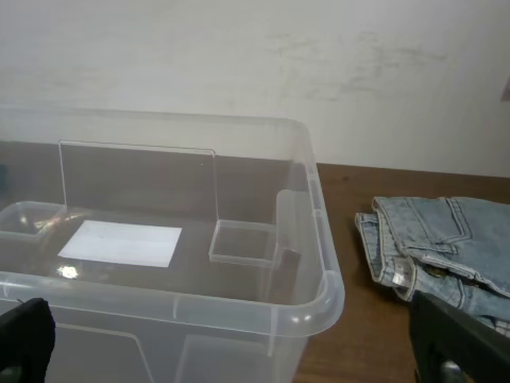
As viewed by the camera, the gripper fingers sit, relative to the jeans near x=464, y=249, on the left.
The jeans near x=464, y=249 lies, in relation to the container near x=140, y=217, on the right side of it in the image.
